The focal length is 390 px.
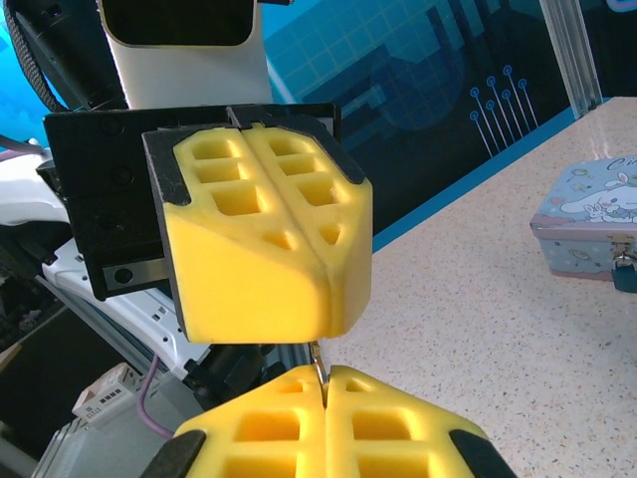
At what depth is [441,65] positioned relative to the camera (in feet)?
2.334

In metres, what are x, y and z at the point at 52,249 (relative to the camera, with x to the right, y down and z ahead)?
(-0.285, 0.007, 0.410)

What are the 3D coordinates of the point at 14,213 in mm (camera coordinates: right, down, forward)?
(-280, -27, 353)

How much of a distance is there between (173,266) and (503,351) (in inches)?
16.50

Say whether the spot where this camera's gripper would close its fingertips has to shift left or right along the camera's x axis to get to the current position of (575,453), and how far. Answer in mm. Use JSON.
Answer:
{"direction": "right", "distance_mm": 203}

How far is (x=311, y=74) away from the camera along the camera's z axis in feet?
2.217

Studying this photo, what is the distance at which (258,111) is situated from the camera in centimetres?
12.1

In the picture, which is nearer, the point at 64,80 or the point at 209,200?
the point at 209,200

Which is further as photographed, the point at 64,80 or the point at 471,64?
the point at 471,64

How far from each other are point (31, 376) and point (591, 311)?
8.057 feet

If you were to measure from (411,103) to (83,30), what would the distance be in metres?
0.649

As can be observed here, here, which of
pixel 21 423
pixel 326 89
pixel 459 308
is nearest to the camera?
pixel 459 308

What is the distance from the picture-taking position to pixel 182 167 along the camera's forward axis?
0.295ft

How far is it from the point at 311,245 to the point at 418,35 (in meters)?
0.735

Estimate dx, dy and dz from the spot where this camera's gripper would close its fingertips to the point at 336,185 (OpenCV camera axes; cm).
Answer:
(0.3, -4.9, 0.2)

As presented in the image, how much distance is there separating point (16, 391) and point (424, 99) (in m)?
2.387

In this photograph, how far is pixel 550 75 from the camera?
758mm

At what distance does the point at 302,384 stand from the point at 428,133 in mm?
746

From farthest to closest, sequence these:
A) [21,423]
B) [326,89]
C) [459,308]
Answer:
[21,423] > [326,89] > [459,308]

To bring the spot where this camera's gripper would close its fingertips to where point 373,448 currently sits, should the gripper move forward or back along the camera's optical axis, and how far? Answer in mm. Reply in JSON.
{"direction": "back", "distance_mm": 34}

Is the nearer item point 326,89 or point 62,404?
point 326,89

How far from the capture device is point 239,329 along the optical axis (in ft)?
0.264

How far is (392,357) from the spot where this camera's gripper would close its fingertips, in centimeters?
42.8

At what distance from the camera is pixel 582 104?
2.520 ft

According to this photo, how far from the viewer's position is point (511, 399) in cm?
36.9

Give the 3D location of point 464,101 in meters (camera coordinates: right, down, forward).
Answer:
(0.277, -0.272, 0.744)

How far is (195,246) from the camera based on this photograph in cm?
7.7
